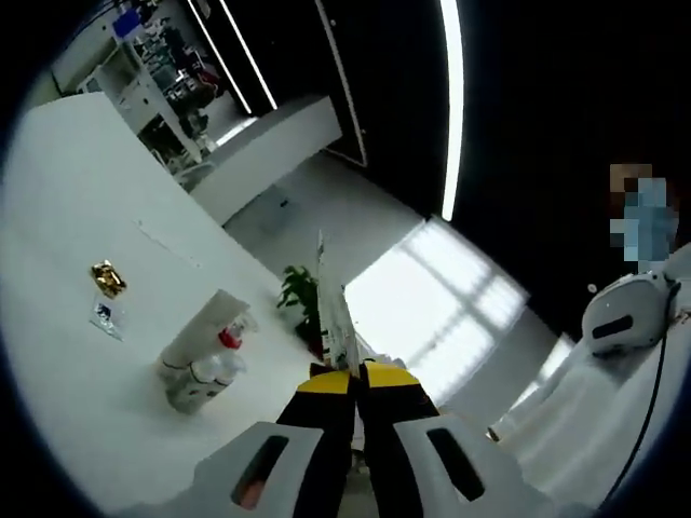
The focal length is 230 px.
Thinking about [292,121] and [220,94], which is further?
[220,94]

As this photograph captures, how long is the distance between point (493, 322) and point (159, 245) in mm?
2870

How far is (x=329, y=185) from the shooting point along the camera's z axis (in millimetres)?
3538

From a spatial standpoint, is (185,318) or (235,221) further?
(235,221)

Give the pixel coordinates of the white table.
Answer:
(65,248)

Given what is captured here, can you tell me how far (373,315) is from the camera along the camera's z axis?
2541mm

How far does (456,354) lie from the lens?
6.990 feet

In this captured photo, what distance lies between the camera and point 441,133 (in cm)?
220.3

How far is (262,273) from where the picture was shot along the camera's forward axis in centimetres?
137.6

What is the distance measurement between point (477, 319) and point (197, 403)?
2672 mm

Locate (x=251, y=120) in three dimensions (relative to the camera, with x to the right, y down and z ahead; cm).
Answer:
(-254.8, -356.1, 469.0)

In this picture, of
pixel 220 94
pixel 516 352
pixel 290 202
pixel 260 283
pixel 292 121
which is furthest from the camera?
pixel 220 94

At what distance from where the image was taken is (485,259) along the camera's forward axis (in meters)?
2.541

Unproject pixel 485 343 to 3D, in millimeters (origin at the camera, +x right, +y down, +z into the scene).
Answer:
(1507, 947, 2097)

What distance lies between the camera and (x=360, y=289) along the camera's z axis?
2701mm

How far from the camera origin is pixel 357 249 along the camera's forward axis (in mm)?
2932

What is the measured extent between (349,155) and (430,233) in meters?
1.978

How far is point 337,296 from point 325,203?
3.373 m
